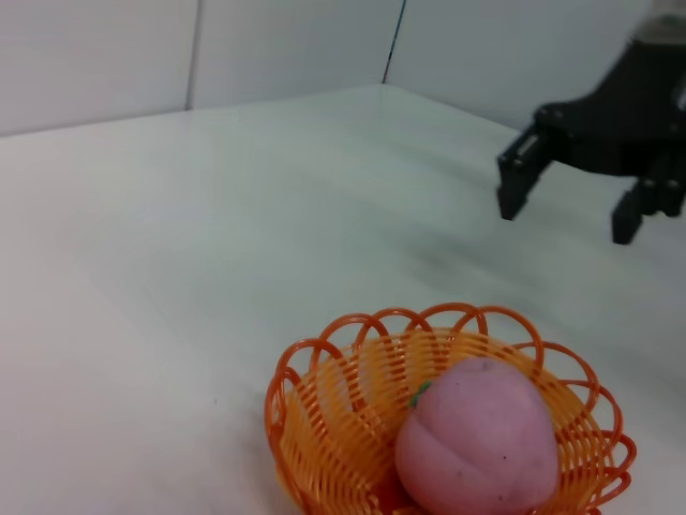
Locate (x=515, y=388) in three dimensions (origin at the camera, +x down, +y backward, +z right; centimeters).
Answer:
(4.7, -23.9, 6.5)

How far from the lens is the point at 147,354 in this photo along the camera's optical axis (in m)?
0.298

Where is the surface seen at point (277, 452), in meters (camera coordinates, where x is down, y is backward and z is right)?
(0.062, -0.211, -0.019)

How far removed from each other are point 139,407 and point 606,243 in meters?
0.428

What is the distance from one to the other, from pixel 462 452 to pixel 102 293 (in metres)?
0.197

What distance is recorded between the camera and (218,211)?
438mm

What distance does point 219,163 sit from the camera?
1.677 ft

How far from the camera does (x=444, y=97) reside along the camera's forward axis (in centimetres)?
85.6

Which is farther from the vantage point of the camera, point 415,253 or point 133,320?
point 415,253

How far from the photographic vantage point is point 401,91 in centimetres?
87.1

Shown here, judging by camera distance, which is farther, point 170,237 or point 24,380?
point 170,237

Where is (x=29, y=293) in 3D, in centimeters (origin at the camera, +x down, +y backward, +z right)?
(1.6, -31.7, -14.7)

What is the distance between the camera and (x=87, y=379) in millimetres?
276

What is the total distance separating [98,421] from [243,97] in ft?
1.483

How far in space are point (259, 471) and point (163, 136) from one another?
1.151 feet

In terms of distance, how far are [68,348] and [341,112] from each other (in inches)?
19.41

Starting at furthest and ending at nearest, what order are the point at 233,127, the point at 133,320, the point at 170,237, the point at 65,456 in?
1. the point at 233,127
2. the point at 170,237
3. the point at 133,320
4. the point at 65,456

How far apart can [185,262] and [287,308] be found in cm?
6.7

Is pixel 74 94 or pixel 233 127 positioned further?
pixel 233 127

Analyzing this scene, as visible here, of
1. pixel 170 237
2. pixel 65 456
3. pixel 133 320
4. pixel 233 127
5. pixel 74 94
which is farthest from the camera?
pixel 233 127

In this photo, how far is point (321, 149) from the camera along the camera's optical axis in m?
0.595

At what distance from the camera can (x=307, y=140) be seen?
610 mm

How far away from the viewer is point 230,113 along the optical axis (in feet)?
2.048
